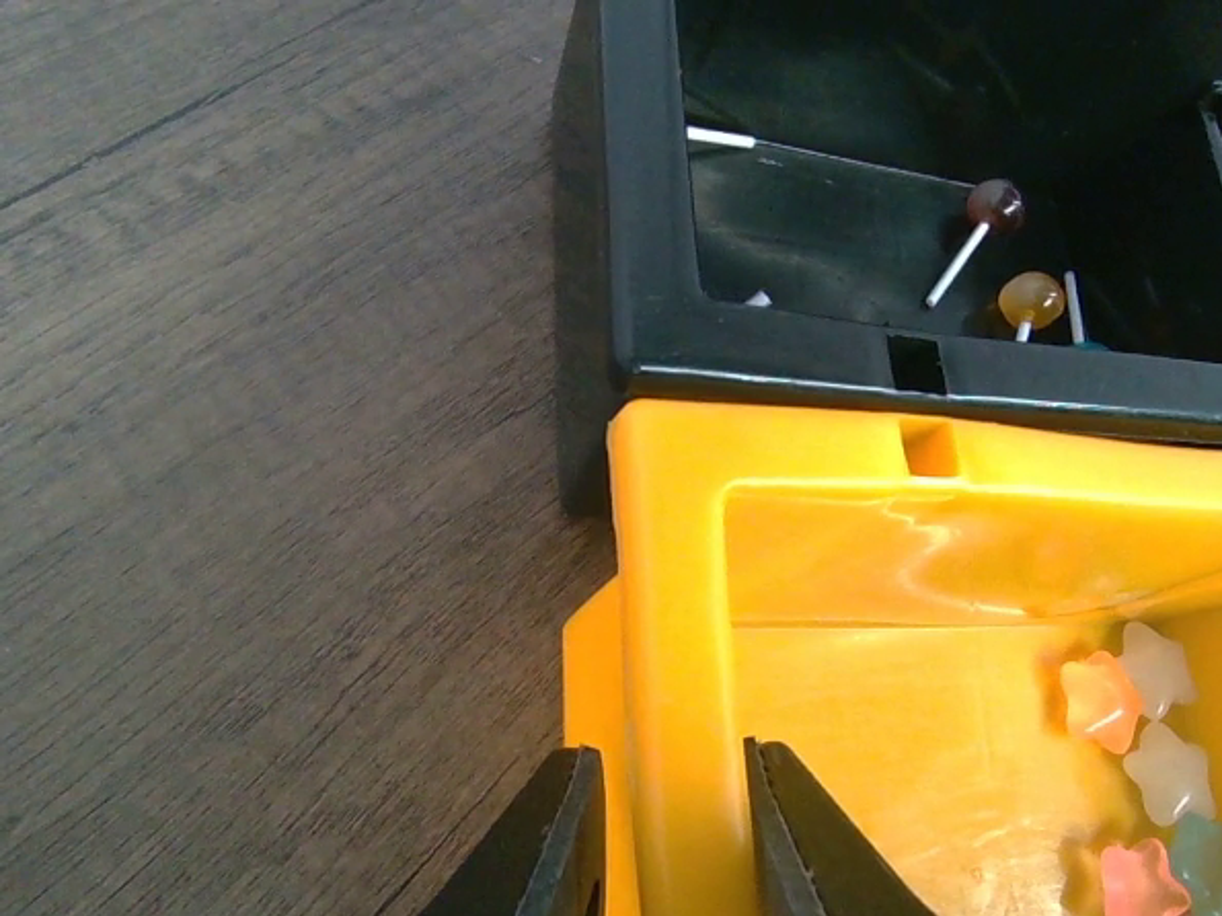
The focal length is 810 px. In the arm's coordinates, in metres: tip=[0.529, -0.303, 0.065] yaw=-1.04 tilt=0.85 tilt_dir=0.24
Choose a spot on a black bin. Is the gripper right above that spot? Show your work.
Black bin: pixel (884, 107)
Spot straight below the gripper: (670, 793)
Gap right in the image ≈ 0.068 m
Gap up in the image ≈ 0.162 m
Image right, in the arm's axes = (cos(yaw), sin(yaw)) = (cos(-1.04), sin(-1.04)) = (0.506, -0.862)
Image up, in the arm's axes = (-sin(yaw), cos(yaw)) = (0.862, 0.506)
Move = gap right × image right + gap up × image up = 0.068 × (0.506, -0.862) + 0.162 × (0.862, 0.506) = (0.174, 0.023) m
Goal = tip + move = (0.529, -0.303) + (0.174, 0.023) = (0.703, -0.280) m
Length of the move = √(0.174² + 0.023²) = 0.176 m
Lined up (within 0.02 m)? 0.176 ≥ 0.02, so no
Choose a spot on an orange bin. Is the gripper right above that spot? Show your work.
Orange bin: pixel (865, 590)
Spot straight below the gripper: (670, 793)
Gap right in the image ≈ 0.044 m
Gap up in the image ≈ 0.034 m
Image right, in the arm's axes = (cos(yaw), sin(yaw)) = (cos(-1.04), sin(-1.04)) = (0.506, -0.862)
Image up, in the arm's axes = (-sin(yaw), cos(yaw)) = (0.862, 0.506)
Move = gap right × image right + gap up × image up = 0.044 × (0.506, -0.862) + 0.034 × (0.862, 0.506) = (0.052, -0.021) m
Goal = tip + move = (0.529, -0.303) + (0.052, -0.021) = (0.581, -0.324) m
Length of the move = √(0.052² + (-0.021)²) = 0.056 m
Lined up (within 0.02 m)? 0.056 ≥ 0.02, so no
